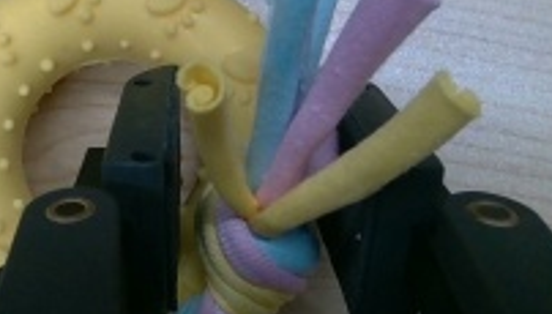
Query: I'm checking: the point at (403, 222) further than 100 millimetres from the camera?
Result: Nope
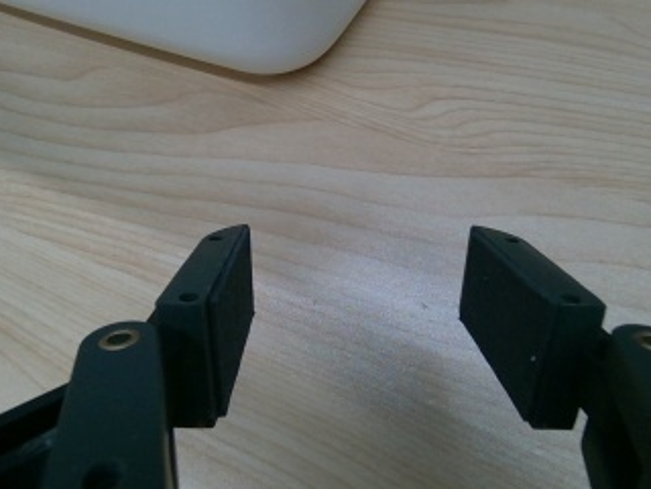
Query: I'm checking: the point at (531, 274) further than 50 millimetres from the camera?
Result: Yep
